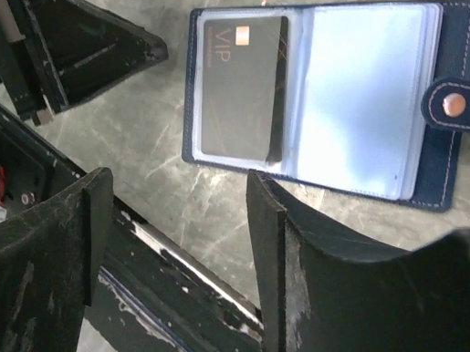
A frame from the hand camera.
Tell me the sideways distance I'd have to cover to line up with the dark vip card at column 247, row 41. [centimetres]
3.9 cm right.
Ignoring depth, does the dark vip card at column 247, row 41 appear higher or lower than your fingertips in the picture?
Higher.
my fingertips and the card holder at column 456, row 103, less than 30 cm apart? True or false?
True.
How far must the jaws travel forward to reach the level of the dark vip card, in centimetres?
12.0 cm.
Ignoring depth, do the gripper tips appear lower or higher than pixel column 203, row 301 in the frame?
Higher.
